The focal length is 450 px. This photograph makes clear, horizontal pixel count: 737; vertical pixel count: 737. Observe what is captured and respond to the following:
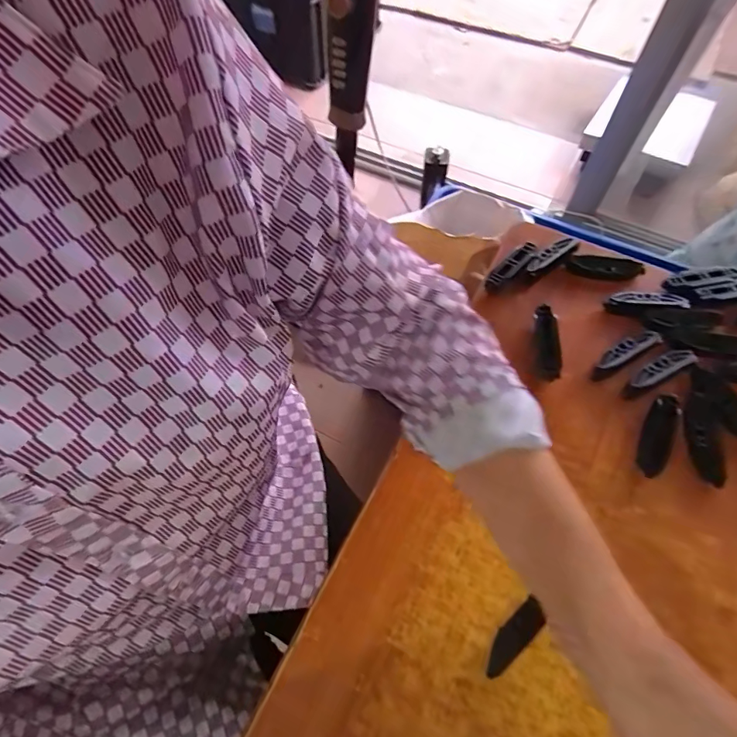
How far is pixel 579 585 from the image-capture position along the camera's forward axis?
0.23 m

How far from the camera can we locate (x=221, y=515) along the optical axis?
284 mm

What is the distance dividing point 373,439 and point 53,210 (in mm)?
897

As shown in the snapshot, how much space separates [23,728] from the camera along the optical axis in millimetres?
323

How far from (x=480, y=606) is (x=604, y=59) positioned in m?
2.04

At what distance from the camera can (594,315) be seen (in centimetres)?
44.7

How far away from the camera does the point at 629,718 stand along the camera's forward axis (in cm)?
21.0

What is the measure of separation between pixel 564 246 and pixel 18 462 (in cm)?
48.3

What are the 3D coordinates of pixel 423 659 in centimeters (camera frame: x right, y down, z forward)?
(3.9, 20.9, 31.9)

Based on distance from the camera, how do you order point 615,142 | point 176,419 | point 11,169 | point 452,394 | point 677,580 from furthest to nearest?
point 615,142
point 677,580
point 452,394
point 176,419
point 11,169

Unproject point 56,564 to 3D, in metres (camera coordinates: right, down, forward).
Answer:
(-0.157, 0.099, 0.224)

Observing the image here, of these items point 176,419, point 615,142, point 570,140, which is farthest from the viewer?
point 570,140

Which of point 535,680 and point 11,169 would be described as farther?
point 535,680

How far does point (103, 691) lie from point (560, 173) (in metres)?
1.60

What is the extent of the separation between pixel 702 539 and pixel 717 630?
0.06 metres

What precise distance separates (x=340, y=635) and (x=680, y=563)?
0.872 ft

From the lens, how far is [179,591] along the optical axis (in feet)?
1.00

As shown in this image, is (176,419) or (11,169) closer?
(11,169)

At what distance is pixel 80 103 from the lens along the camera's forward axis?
14.8cm

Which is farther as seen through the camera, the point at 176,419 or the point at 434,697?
the point at 434,697

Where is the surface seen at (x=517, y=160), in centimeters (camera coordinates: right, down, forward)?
(50.0, -69.7, 149.3)

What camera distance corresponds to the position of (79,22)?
0.15 metres

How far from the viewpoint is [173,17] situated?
15.6 centimetres
